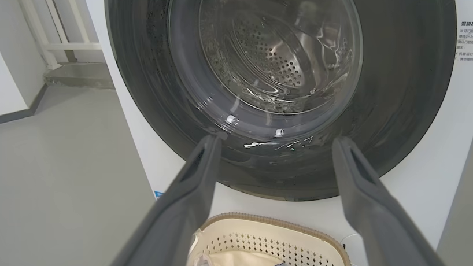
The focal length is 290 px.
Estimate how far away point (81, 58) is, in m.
1.628
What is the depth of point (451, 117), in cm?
36.0
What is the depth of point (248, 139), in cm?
45.8
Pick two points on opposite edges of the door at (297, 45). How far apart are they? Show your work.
Actual span ≈ 45.9 cm
Edges: (111, 45), (455, 45)
Span in pixels = 455 - 111 = 344 px
